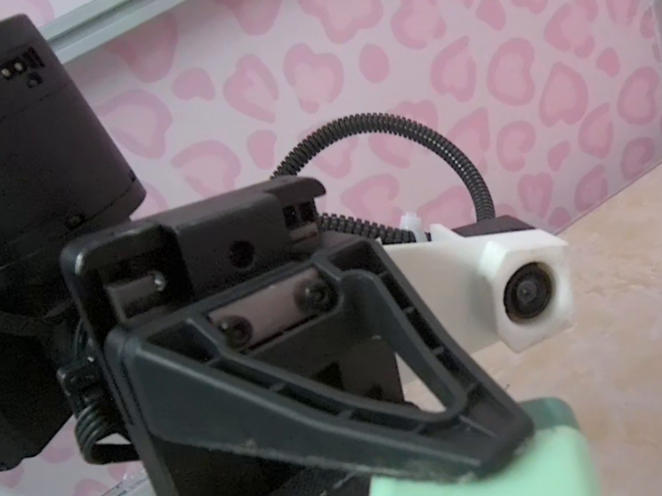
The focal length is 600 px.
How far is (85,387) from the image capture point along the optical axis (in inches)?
7.83

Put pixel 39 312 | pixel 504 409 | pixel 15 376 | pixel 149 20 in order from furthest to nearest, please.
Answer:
pixel 149 20, pixel 15 376, pixel 39 312, pixel 504 409

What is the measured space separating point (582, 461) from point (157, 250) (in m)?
0.108

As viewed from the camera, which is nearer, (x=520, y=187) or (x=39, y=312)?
(x=39, y=312)

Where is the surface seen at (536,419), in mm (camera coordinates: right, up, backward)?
(39, -30, -106)

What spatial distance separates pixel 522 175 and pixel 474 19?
18.7 centimetres

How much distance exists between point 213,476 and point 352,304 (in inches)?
2.02

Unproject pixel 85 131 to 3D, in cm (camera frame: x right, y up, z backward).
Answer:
(-7.0, 3.2, -21.1)

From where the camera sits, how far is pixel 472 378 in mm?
115

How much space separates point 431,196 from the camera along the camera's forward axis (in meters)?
0.742

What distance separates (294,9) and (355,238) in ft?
1.784

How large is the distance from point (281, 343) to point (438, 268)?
0.252ft

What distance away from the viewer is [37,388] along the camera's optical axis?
0.800 ft

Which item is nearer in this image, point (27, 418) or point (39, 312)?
point (39, 312)

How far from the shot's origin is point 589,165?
774 mm

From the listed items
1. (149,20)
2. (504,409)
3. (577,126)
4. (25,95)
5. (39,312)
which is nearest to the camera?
(504,409)

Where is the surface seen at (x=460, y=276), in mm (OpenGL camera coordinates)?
(45, -9, -201)

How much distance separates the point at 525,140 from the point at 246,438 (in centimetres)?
69.6

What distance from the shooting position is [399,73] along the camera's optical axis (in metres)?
0.696

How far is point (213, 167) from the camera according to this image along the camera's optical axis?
27.01 inches

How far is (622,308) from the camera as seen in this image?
1.755 ft

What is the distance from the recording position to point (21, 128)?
7.77 inches

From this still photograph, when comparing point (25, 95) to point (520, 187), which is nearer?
point (25, 95)
